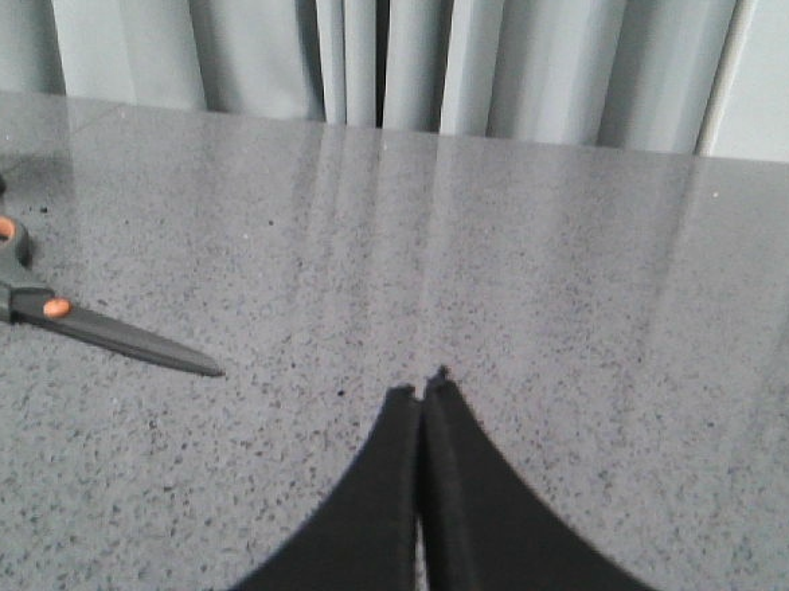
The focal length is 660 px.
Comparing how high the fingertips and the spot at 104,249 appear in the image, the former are lower.
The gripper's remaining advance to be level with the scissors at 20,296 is 16.7 centimeters.
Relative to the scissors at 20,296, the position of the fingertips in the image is lower.
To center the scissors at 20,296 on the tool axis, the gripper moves 17.3 centimeters left and 4.7 centimeters down.
